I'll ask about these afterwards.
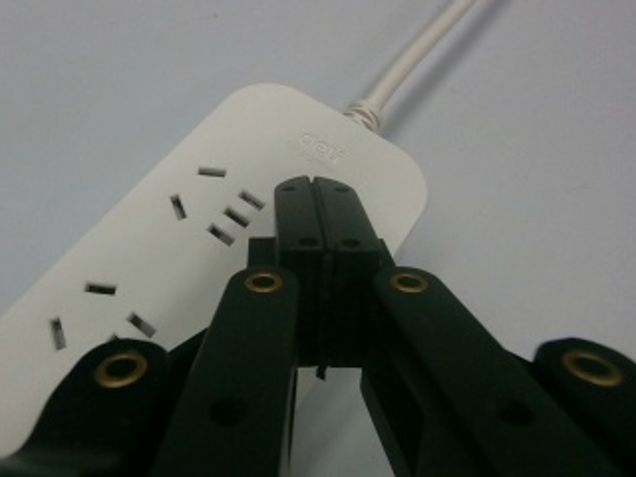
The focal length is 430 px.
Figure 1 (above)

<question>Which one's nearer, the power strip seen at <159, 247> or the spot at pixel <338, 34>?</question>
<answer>The power strip seen at <159, 247></answer>
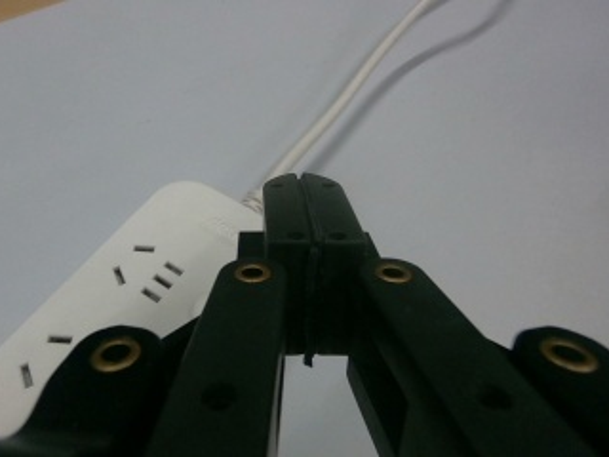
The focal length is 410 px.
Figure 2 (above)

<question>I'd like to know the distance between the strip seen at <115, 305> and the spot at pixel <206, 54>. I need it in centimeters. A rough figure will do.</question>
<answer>20 centimeters</answer>
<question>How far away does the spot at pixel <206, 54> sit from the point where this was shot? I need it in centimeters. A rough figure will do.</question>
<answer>28 centimeters</answer>
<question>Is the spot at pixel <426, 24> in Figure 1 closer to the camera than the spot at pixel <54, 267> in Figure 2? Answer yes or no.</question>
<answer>No</answer>
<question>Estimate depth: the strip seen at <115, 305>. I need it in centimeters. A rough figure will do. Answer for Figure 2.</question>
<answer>14 centimeters</answer>
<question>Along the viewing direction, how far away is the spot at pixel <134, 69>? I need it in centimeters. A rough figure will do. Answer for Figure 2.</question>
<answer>26 centimeters</answer>
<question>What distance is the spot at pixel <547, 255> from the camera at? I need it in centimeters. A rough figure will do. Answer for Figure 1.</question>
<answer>15 centimeters</answer>
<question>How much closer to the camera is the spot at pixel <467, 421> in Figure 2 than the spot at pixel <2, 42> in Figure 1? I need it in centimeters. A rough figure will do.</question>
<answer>12 centimeters</answer>
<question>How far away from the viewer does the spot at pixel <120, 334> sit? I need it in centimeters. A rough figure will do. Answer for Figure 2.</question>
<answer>6 centimeters</answer>
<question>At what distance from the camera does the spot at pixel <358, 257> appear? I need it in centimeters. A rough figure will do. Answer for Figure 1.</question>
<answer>8 centimeters</answer>
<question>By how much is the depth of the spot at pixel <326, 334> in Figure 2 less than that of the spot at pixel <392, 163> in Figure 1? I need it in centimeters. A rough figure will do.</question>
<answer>4 centimeters</answer>
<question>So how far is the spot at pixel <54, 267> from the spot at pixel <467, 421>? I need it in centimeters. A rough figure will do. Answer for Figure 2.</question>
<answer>18 centimeters</answer>
